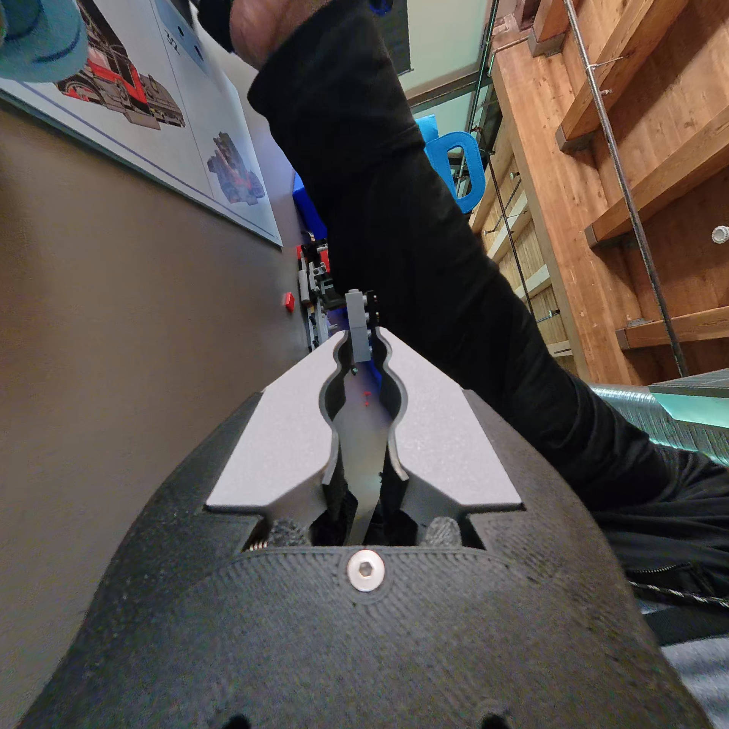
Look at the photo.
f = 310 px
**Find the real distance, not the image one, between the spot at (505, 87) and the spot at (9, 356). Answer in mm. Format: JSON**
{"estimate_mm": 5334}

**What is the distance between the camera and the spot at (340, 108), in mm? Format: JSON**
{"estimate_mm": 195}

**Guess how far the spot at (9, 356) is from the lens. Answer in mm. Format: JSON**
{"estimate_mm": 68}

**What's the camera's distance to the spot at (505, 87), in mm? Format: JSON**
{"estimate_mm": 3759}

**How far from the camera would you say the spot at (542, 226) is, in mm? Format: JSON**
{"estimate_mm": 3734}

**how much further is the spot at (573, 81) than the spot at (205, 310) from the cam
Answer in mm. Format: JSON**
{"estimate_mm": 3419}

